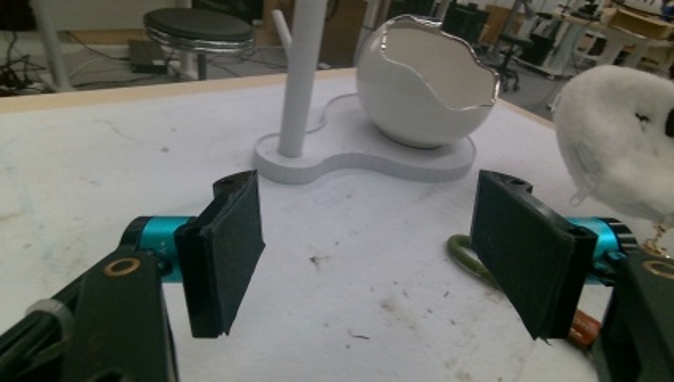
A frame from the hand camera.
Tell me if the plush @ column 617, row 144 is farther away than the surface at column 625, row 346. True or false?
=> True.
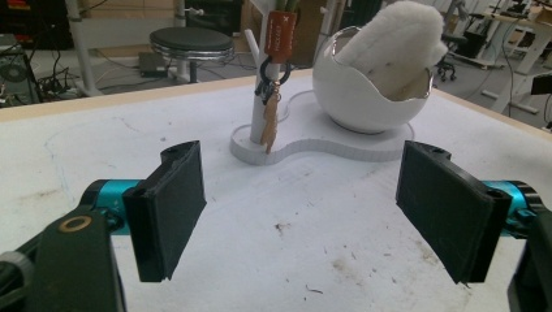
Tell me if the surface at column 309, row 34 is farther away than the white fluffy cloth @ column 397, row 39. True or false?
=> True.
